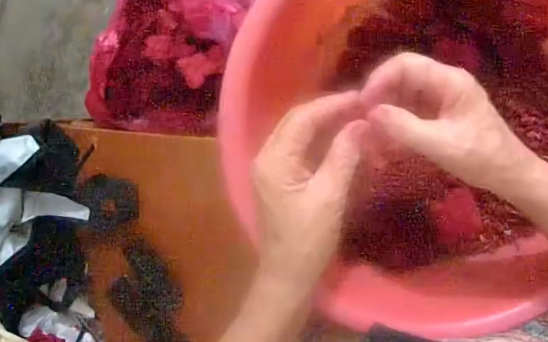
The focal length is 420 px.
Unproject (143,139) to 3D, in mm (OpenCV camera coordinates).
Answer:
(-204, -44, 641)

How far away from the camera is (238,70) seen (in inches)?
12.06

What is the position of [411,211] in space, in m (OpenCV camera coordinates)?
(0.128, 0.041, 0.385)

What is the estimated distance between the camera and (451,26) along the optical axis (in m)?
0.35

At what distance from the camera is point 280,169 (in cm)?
26.1

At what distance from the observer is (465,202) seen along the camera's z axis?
0.38 metres

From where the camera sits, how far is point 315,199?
26.2 centimetres

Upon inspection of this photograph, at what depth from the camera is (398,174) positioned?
0.39m

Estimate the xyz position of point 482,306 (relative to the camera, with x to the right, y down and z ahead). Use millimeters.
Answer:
(178, 128, 332)

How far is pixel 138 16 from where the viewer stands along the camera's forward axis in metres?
0.65

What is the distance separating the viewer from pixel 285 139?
0.861 feet

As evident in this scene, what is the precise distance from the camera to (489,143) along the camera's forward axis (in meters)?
0.24
